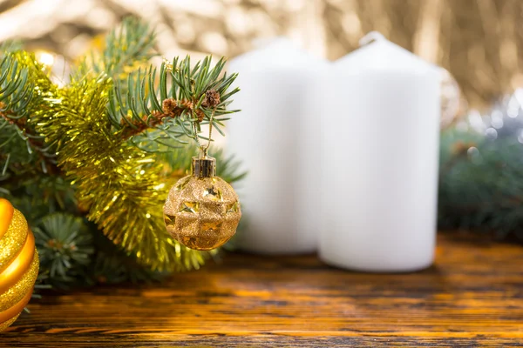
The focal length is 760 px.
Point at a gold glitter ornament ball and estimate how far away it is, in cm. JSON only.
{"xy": [202, 208], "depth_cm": 28.4}
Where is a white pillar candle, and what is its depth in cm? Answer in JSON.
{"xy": [380, 160], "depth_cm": 41.9}
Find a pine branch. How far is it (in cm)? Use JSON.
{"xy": [173, 102], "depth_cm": 29.5}
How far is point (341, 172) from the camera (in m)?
0.43
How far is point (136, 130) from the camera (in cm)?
31.3
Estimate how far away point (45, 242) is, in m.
0.36
